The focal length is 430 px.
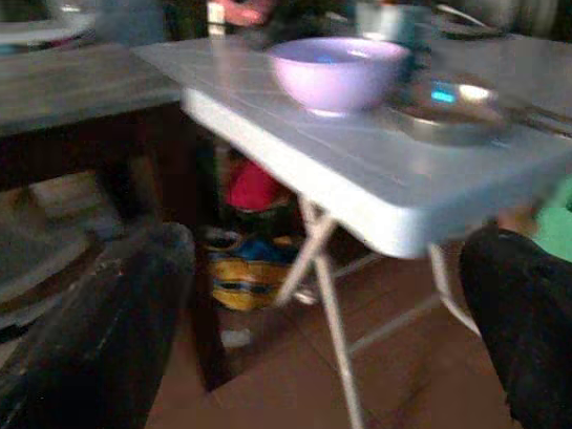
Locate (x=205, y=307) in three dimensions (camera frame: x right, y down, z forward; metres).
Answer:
(-0.162, 0.187, 0.859)

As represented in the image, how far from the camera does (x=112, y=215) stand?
108.0 cm

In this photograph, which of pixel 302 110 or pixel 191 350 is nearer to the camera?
pixel 302 110

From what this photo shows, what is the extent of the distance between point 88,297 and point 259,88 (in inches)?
21.76

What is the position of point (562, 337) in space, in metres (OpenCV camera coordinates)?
(0.043, 0.019, 0.064)

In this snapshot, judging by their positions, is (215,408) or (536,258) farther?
(215,408)

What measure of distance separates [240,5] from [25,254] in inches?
27.88

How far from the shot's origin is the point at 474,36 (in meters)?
0.87

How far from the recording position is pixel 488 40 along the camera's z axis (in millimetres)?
854

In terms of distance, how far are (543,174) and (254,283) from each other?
2.361ft

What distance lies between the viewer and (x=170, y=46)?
2.823 feet

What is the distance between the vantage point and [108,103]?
22.54 inches

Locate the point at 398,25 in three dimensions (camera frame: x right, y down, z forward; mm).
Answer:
(133, -224, 505)

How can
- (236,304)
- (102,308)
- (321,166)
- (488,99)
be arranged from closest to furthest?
(102,308) → (321,166) → (488,99) → (236,304)

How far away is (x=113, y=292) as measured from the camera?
67mm

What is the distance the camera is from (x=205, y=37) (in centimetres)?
93.4

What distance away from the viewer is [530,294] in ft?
0.23

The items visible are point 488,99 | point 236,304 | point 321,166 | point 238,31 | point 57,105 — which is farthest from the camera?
point 236,304

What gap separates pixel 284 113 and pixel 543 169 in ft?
0.90

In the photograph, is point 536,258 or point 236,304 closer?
point 536,258

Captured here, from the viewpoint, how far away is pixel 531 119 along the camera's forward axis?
0.47 m

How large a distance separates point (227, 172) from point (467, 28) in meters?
0.65

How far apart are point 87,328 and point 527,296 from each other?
0.07 m
